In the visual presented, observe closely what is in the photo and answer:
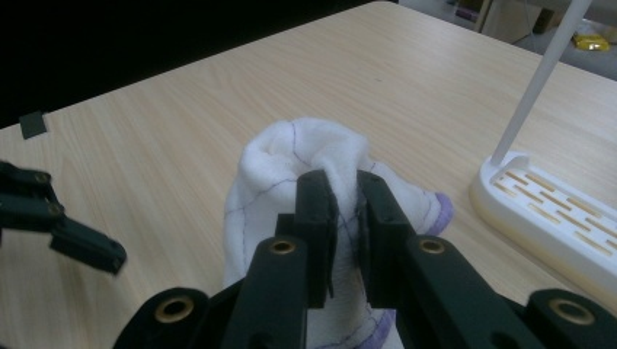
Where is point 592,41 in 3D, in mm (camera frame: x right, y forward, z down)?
(1551, 1714, -724)

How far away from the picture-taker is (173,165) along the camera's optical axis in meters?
0.285

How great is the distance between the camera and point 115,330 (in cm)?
19.1

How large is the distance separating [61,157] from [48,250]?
0.107 m

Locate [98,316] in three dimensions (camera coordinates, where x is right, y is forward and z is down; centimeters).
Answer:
(-13.1, 19.6, 8.9)

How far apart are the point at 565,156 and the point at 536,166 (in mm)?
34

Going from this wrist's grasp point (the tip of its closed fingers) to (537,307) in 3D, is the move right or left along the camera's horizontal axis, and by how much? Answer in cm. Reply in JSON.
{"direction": "right", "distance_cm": 3.1}

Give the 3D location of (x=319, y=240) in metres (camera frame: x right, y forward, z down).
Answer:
(0.003, 0.075, 0.016)

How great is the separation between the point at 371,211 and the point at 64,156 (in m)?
0.328

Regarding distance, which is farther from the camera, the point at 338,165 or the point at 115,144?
the point at 115,144

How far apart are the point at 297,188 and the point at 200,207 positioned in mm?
182

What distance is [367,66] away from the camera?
0.394 meters

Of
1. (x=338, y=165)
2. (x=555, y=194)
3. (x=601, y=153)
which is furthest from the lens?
(x=601, y=153)

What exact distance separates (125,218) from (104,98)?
0.191 metres

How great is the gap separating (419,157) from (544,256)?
117 millimetres

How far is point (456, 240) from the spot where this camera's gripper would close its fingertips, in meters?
0.155

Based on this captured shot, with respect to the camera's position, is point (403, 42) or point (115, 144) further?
point (403, 42)

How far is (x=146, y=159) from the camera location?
0.953ft

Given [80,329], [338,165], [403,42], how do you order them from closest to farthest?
[338,165], [80,329], [403,42]

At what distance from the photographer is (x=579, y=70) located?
14.87 inches

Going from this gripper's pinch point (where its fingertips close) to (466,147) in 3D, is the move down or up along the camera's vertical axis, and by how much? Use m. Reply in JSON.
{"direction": "up", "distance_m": 0.031}

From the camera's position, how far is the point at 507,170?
0.252m

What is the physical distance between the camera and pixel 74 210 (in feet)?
0.831

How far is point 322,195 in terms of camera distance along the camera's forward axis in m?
0.087

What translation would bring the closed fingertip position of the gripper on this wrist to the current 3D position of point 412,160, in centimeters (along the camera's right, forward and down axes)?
(8.4, 16.9, -1.9)

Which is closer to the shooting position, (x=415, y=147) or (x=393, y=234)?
(x=393, y=234)

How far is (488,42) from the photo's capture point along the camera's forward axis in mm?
431
